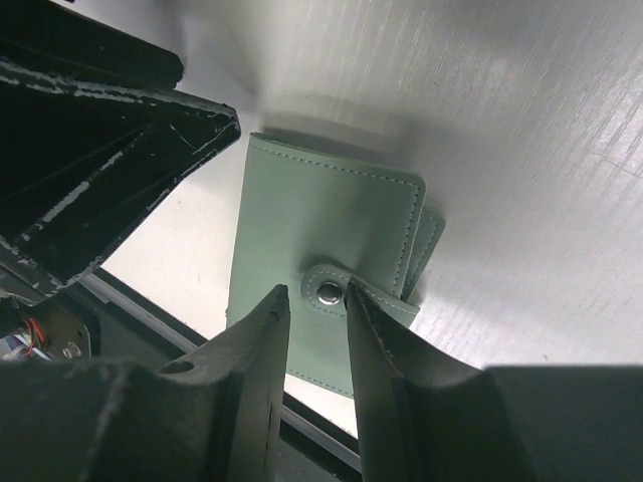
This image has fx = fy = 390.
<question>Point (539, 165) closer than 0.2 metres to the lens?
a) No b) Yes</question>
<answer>b</answer>
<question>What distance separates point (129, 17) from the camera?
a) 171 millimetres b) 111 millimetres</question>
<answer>a</answer>
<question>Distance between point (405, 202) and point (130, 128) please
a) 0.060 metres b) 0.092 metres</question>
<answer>b</answer>
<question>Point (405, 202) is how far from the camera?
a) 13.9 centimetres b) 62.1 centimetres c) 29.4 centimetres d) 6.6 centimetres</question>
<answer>a</answer>
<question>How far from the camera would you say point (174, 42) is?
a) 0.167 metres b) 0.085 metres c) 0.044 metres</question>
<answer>a</answer>
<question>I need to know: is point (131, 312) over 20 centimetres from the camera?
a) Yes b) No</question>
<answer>a</answer>
